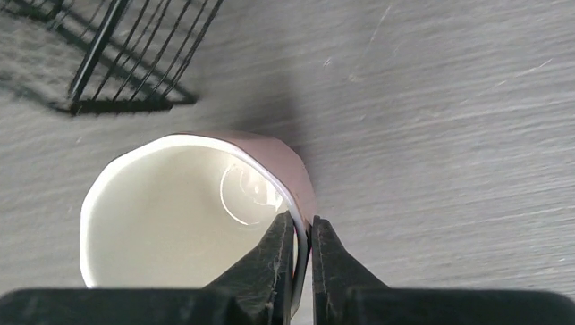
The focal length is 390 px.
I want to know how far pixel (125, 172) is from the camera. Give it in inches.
roughly 5.5 in
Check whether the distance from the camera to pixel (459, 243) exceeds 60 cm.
no
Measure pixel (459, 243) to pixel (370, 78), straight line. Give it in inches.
roughly 4.6 in
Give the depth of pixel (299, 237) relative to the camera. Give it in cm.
roughly 12.2 cm
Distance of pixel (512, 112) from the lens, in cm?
roughly 21.6 cm
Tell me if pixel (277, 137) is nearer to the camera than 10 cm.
no
